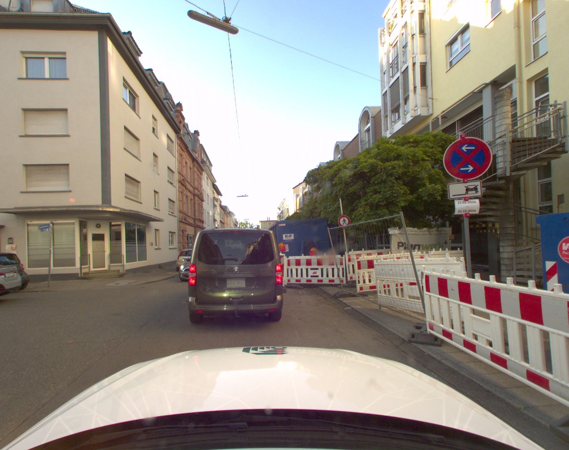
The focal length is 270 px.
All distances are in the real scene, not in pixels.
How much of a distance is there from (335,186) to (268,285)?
238 inches

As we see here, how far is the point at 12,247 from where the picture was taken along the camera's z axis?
12.0m

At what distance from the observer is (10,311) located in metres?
6.30

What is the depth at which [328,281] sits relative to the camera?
9676 millimetres

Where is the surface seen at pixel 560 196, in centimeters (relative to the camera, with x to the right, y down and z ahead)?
(865, -84, 954)

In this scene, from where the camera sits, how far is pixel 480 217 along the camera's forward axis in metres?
9.32

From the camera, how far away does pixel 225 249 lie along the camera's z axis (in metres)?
5.08

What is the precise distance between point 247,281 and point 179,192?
2319cm

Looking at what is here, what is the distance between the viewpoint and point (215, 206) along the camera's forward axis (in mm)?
51894

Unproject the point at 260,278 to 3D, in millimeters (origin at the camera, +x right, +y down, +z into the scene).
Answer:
(-480, 990, 5069)

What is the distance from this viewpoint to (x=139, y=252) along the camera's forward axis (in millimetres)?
16218

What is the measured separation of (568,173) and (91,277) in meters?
18.9

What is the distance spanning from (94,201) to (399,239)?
44.8 feet

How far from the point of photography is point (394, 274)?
581cm

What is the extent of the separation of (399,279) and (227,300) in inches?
137

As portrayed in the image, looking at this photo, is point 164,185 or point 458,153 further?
point 164,185

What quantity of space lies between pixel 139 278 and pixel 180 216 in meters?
12.9

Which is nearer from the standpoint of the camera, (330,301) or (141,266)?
(330,301)

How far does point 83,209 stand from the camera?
1179cm

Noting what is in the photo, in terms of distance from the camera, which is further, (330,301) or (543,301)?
(330,301)

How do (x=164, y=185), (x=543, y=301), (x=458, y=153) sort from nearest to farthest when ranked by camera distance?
(x=543, y=301) < (x=458, y=153) < (x=164, y=185)

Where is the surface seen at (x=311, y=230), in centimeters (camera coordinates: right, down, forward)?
(109, 23, 1167)

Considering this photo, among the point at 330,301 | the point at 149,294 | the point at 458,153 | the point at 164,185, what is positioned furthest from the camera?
the point at 164,185
